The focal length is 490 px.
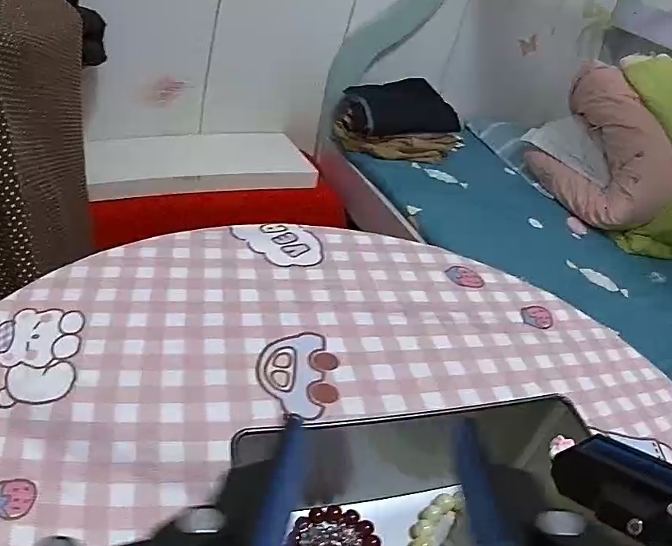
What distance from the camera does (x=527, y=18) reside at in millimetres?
1496

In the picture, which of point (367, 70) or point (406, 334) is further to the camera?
point (367, 70)

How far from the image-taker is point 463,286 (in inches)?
14.78

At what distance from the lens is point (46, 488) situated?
181 millimetres

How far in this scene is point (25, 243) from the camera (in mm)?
592

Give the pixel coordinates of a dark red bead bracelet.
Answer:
(365, 534)

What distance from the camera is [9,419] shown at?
20.5cm

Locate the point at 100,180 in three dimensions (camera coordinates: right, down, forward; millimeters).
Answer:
(-569, -227, 1075)

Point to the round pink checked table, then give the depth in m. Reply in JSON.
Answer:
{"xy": [156, 351], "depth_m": 0.266}

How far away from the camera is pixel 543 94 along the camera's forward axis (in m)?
1.720

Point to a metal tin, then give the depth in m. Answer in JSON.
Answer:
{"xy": [527, 423], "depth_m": 0.197}

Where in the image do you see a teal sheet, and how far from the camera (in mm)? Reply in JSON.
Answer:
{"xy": [619, 279], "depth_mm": 1056}

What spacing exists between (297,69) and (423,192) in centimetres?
55.9

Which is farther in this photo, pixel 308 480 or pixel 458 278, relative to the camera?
pixel 458 278

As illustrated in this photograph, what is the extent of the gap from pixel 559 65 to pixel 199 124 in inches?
53.24

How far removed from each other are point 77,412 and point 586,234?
130.8 centimetres

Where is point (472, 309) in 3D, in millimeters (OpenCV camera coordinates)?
(101, 26, 351)

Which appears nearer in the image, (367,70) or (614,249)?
(614,249)

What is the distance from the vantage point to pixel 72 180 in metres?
0.877

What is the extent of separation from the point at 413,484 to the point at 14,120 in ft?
2.200

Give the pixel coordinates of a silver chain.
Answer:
(328, 543)

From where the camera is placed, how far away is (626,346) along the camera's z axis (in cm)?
34.4
